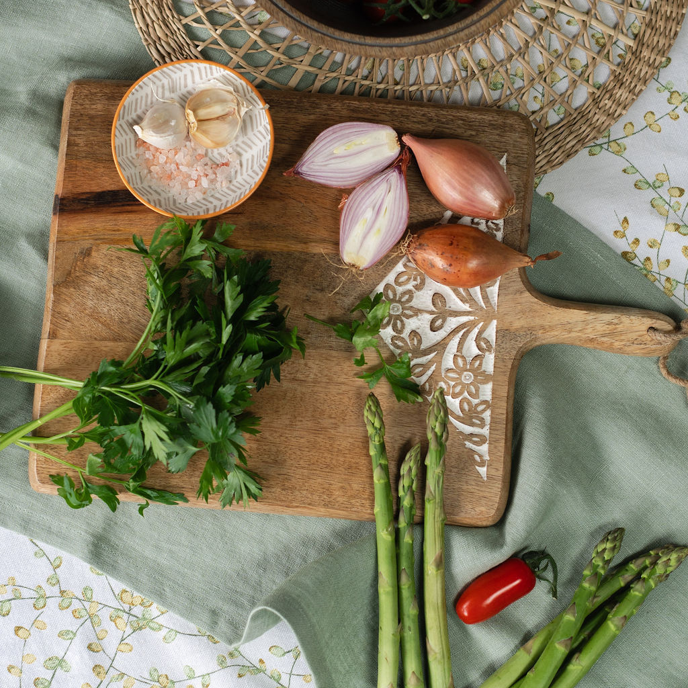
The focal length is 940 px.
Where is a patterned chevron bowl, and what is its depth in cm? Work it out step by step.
Position in the image: (180, 91)
Edges: (119, 103), (264, 175)
Size in pixels = √((264 − 119)² + (175 − 103)²) = 162 px
Physical size ≈ 9.4 cm
Distance = focal length × physical size ÷ size in pixels = 940 × 9.4 ÷ 162 = 54.5 cm
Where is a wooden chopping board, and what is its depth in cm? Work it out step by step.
Position in the image: (299, 259)
Edges: (54, 240), (670, 346)
Size in pixels = √((670 − 54)² + (346 − 240)²) = 625 px
Physical size ≈ 37.5 cm
Distance = focal length × physical size ÷ size in pixels = 940 × 37.5 ÷ 625 = 56.4 cm
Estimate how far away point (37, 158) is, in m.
0.582
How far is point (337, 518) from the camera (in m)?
0.584
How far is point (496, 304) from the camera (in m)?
0.566
